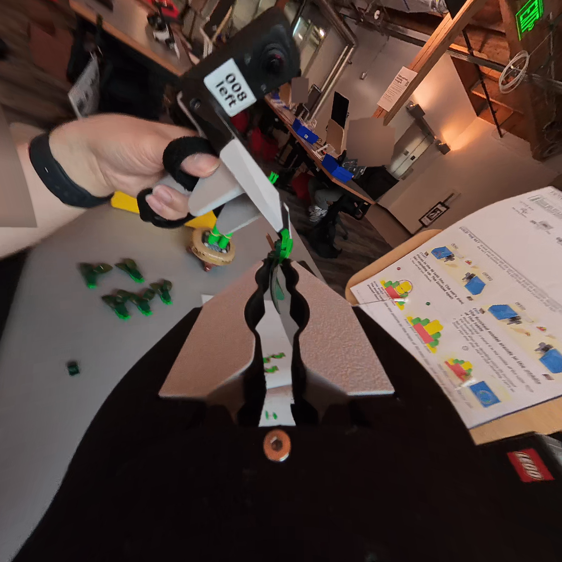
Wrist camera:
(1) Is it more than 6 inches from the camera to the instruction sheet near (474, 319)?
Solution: yep
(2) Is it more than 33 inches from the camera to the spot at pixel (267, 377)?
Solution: nope
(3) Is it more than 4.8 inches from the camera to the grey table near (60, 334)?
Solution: yep
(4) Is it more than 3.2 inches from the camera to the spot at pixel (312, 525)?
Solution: nope
